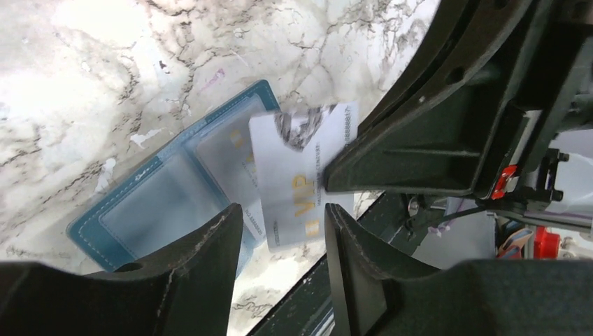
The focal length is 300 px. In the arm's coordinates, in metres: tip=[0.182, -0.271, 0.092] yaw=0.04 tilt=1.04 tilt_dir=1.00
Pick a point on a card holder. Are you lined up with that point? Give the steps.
Card holder: at (171, 195)
Spot straight below the gripper: (263, 205)
Error right in the image ≈ -0.029 m
Error up in the image ≈ 0.002 m
Image right, in the arm's axes = (cos(yaw), sin(yaw)) = (cos(0.04), sin(0.04)) = (0.999, 0.040)
Image up, in the arm's axes = (-sin(yaw), cos(yaw)) = (-0.040, 0.999)
Move = error right × image right + error up × image up = -0.029 × (0.999, 0.040) + 0.002 × (-0.040, 0.999) = (-0.029, 0.001) m
Target = tip + move = (0.182, -0.271) + (-0.029, 0.001) = (0.153, -0.270) m
Length of the move = √((-0.029)² + 0.001²) = 0.029 m
Lined up (within 0.02 m)? 0.029 ≥ 0.02, so no
